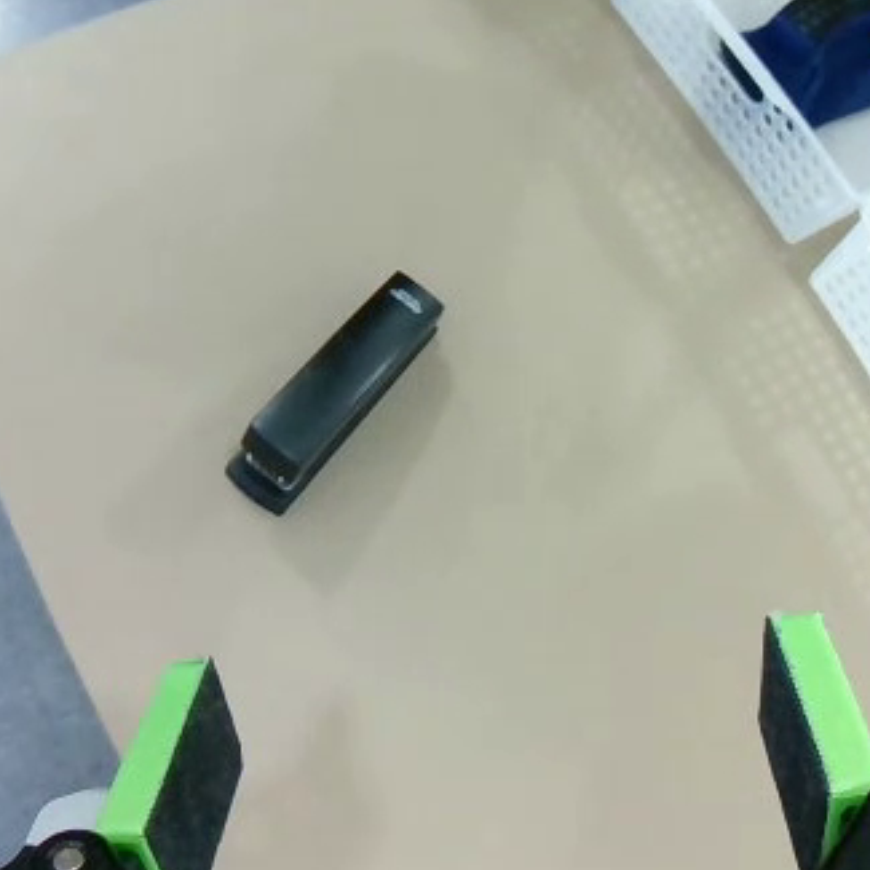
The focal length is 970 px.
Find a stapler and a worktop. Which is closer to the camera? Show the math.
Stapler: at (338, 394), depth ≈ 39.4 cm
Worktop: at (614, 619), depth ≈ 43.9 cm
Depths: 39.4 < 43.9
Closer: stapler
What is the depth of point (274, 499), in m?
0.41
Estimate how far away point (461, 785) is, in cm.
40.0
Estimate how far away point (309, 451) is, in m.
0.38
